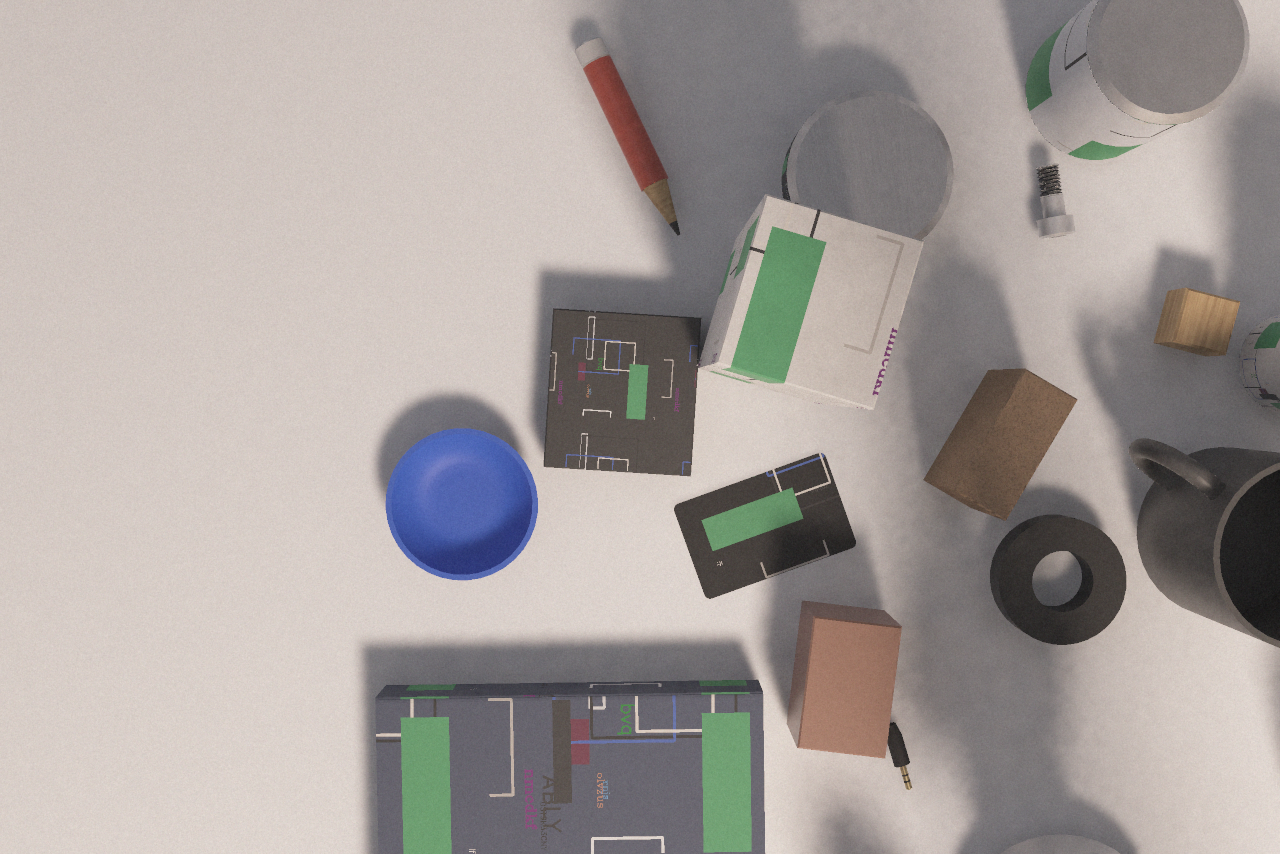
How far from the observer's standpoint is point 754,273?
56.5cm

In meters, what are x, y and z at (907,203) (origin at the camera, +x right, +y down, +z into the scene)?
(0.135, -0.113, 0.712)

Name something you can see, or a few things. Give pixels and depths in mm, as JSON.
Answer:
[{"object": "card", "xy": [765, 525], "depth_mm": 751}]

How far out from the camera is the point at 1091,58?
639 mm

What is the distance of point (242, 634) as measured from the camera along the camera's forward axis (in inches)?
29.69

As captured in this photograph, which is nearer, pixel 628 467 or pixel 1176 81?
pixel 1176 81

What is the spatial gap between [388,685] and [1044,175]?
1.441 ft

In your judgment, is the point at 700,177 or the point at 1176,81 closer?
the point at 1176,81

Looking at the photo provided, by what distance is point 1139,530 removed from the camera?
74.9cm

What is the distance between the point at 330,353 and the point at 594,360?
0.472ft

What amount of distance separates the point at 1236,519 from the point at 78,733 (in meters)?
0.63

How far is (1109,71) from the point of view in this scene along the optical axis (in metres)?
0.64

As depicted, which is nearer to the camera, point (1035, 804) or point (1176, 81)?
point (1176, 81)

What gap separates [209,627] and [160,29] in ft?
1.04

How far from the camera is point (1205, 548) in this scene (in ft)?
2.17

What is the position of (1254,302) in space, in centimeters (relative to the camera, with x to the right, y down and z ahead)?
(32.7, -6.6, 74.9)

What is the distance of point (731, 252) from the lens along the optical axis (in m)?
0.75

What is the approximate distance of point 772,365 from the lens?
566mm
